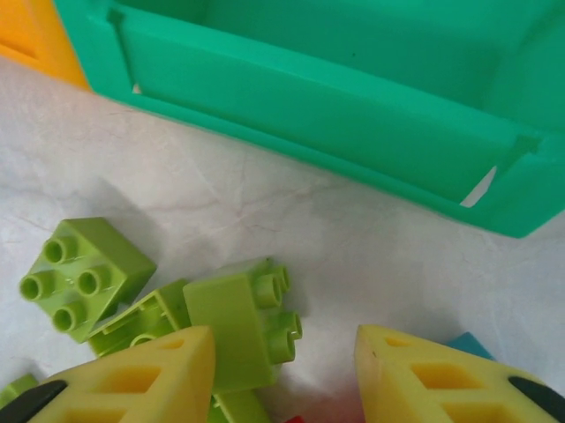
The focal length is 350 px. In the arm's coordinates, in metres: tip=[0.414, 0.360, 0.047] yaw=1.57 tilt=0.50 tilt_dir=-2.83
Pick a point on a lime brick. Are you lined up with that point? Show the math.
Lime brick: pixel (239, 327)
Going straight down, the gripper lands at: (284, 341)
Error right in the picture ≈ -0.012 m
Error up in the picture ≈ 0.004 m
Picture right, in the arm's axes = (cos(yaw), sin(yaw)) = (cos(1.57), sin(1.57)) = (0.001, 1.000)
Picture up, in the arm's axes = (-sin(yaw), cos(yaw)) = (-1.000, 0.001)
Move = error right × picture right + error up × picture up = -0.012 × (0.001, 1.000) + 0.004 × (-1.000, 0.001) = (-0.004, -0.012) m
Goal = tip + move = (0.414, 0.360) + (-0.004, -0.012) = (0.410, 0.348) m
Length of the move = √((-0.004)² + (-0.012)²) = 0.013 m
Lined up (within 0.02 m)? 0.013 < 0.02, so yes
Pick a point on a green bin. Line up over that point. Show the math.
Green bin: pixel (310, 97)
Going straight down, the gripper lands at: (284, 341)
Error right in the picture ≈ 0.010 m
Error up in the picture ≈ 0.059 m
Picture right, in the arm's axes = (cos(yaw), sin(yaw)) = (cos(1.57), sin(1.57)) = (0.001, 1.000)
Picture up, in the arm's axes = (-sin(yaw), cos(yaw)) = (-1.000, 0.001)
Move = error right × picture right + error up × picture up = 0.010 × (0.001, 1.000) + 0.059 × (-1.000, 0.001) = (-0.059, 0.010) m
Goal = tip + move = (0.414, 0.360) + (-0.059, 0.010) = (0.355, 0.370) m
Length of the move = √((-0.059)² + 0.010²) = 0.060 m
Already lined up (within 0.02 m)? 0.060 ≥ 0.02, so no
